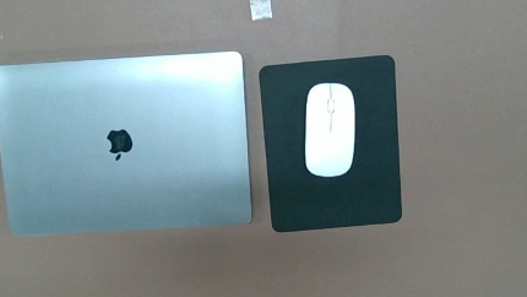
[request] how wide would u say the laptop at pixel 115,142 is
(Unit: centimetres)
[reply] Maybe 21.0cm.
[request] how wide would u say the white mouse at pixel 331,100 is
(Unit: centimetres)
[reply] Maybe 6.0cm.
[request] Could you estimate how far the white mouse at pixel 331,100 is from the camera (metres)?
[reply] Approximately 0.573m.
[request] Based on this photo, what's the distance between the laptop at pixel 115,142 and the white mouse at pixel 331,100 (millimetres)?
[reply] Just about 266mm.
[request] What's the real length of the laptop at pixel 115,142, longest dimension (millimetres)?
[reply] I'd say 303mm.
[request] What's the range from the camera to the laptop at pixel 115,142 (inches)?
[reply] Approximately 22.7in.
